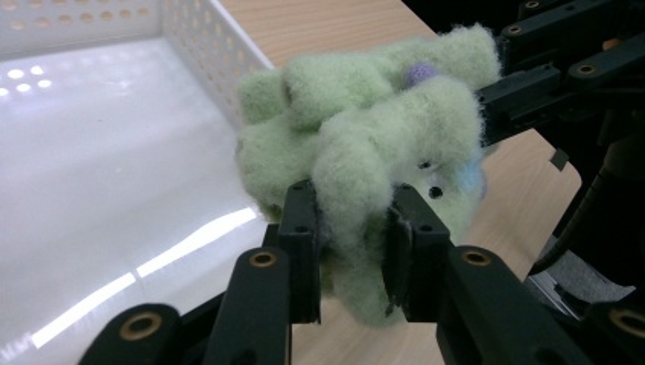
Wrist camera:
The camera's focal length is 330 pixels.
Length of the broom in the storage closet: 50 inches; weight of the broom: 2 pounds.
Question: More than 3 cm between the camera and the point at x=358, y=143? Return a boolean.
Answer: true

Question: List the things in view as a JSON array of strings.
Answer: ["pale green plush toy", "black gripper in the foreground", "black gripper or arm at the right", "white plastic basket", "wooden table"]

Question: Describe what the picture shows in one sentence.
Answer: Black robotic grippers hold a fuzzy pale green plush toy over a wooden table, next to a white plastic basket.

Question: distance between the point at x=358, y=143 and the point at x=41, y=163? Answer in a sentence.
Answer: The point at x=358, y=143 and the point at x=41, y=163 sit about 23.7 cm from each other.

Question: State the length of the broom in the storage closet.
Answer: 50 inches

Question: For this photo, is the point at x=69, y=342 or the point at x=41, y=163 closer to the camera? Answer in a sentence.
Answer: Between the point at x=69, y=342 and the point at x=41, y=163, the lens is nearest to the point at x=69, y=342.

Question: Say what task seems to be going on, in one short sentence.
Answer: A robot seems to be handling a plush toy beside a white basket.

